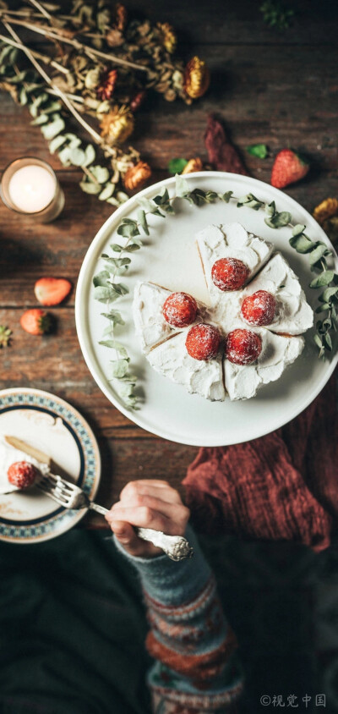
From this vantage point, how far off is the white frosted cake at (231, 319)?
I'd estimate 0.690 m.
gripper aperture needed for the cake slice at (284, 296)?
0.073 m wide.
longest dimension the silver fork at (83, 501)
around 0.188 m
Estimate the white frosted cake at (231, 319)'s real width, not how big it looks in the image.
0.156 m or so.
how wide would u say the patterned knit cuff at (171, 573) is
My estimate is 0.093 m.
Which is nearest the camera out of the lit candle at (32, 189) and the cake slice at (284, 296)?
Looks like the cake slice.
